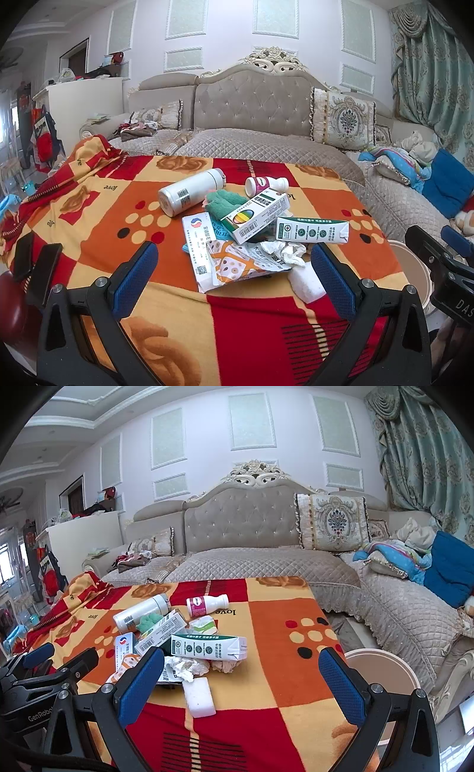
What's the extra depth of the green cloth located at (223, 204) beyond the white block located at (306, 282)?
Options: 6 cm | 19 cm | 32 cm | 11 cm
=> 11 cm
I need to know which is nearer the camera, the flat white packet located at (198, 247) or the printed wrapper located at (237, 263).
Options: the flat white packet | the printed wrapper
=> the printed wrapper
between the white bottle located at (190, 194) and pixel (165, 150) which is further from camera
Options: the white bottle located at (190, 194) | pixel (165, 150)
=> pixel (165, 150)
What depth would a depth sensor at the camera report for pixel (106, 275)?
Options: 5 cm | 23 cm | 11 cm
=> 23 cm
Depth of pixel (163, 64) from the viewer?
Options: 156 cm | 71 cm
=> 156 cm
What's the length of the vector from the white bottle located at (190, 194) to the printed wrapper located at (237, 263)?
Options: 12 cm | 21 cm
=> 21 cm
